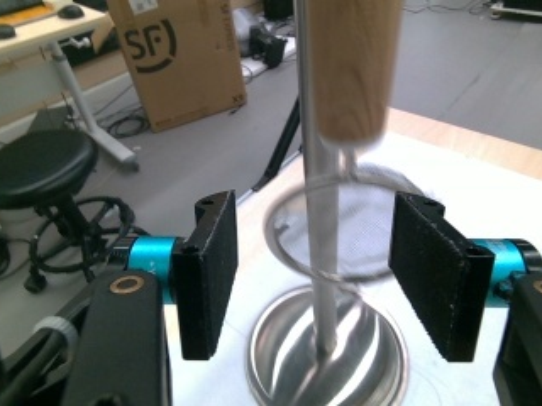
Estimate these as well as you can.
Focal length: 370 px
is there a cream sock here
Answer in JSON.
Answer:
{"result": false}
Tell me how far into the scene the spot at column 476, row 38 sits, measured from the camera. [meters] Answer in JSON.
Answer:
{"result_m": 2.43}
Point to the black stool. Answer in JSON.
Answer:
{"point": [34, 170]}
